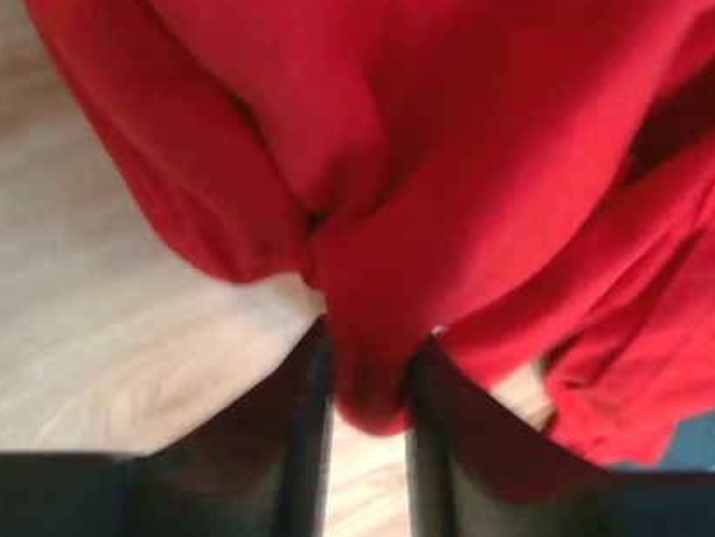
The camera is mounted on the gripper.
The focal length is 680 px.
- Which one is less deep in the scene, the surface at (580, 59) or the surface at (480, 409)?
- The surface at (480, 409) is in front.
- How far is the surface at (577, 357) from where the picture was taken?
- 9.5 in, roughly.
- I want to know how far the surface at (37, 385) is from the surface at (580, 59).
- Straight line: 5.4 in.
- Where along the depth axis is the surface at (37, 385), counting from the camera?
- Maybe 6.2 in.
